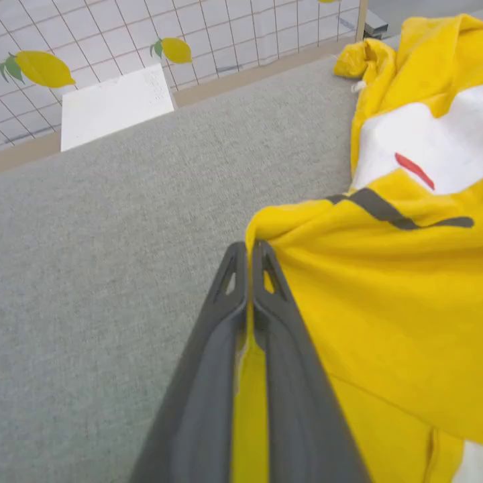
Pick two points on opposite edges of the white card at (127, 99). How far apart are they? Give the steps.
Actual size: about 21.6 cm
Opposite edges: (61, 124), (166, 85)
Size in pixels = sqrt((166 - 61)^2 + (124 - 85)^2) = 112 px
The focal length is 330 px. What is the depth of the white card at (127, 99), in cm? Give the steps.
Distance = focal length * actual size / size in pixels = 330 * 21.6 / 112 = 63.6 cm
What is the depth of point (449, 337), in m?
0.120
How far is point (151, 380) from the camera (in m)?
0.142
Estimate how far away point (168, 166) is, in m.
0.218
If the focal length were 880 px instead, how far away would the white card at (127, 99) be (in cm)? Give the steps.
Distance = focal length * actual size / size in pixels = 880 * 21.6 / 112 = 169.7 cm
